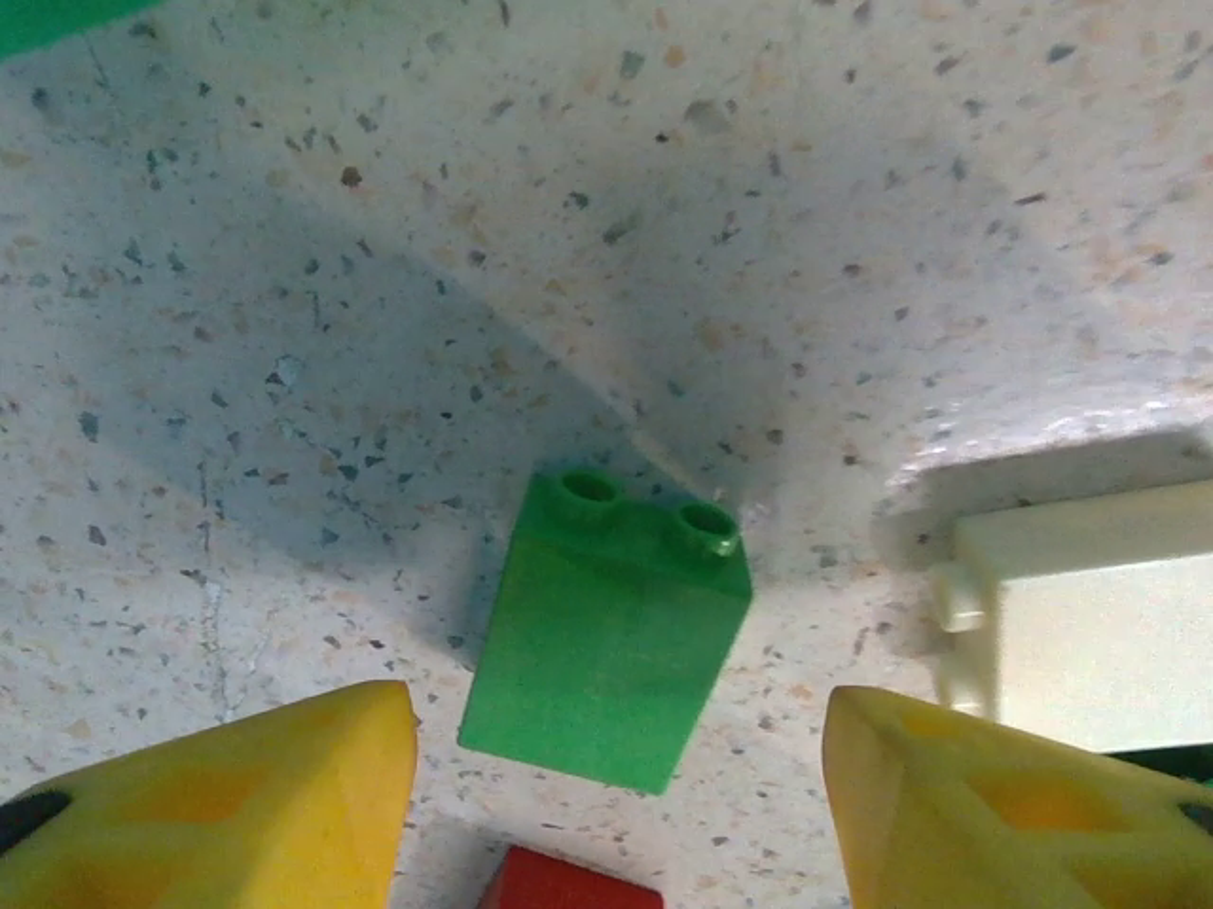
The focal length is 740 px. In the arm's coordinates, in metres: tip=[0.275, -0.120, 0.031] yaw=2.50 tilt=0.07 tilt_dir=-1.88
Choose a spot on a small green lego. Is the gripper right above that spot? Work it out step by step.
Small green lego: at (607, 654)
Spot straight below the gripper: (618, 685)
Gap right in the picture ≈ -0.001 m
Gap up in the picture ≈ 0.005 m
Picture right, in the arm's axes = (cos(yaw), sin(yaw)) = (cos(2.50), sin(2.50)) = (-0.801, 0.598)
Picture up, in the arm's axes = (-sin(yaw), cos(yaw)) = (-0.598, -0.801)
Move = gap right × picture right + gap up × picture up = -0.001 × (-0.801, 0.598) + 0.005 × (-0.598, -0.801) = (-0.002, -0.005) m
Target = tip + move = (0.275, -0.120) + (-0.002, -0.005) = (0.273, -0.125) m
Distance to move = √((-0.002)² + (-0.005)²) = 0.005 m
Lined up (within 0.02 m)? 0.005 < 0.02, so yes
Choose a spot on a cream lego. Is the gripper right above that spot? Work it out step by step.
Cream lego: at (1092, 616)
Spot straight below the gripper: (618, 685)
Gap right in the picture ≈ 0.059 m
Gap up in the picture ≈ 0.013 m
Picture right, in the arm's axes = (cos(yaw), sin(yaw)) = (cos(2.50), sin(2.50)) = (-0.801, 0.598)
Picture up, in the arm's axes = (-sin(yaw), cos(yaw)) = (-0.598, -0.801)
Move = gap right × picture right + gap up × picture up = 0.059 × (-0.801, 0.598) + 0.013 × (-0.598, -0.801) = (-0.055, 0.025) m
Target = tip + move = (0.275, -0.120) + (-0.055, 0.025) = (0.220, -0.095) m
Distance to move = √((-0.055)² + 0.025²) = 0.060 m
Lined up (within 0.02 m)? 0.060 ≥ 0.02, so no
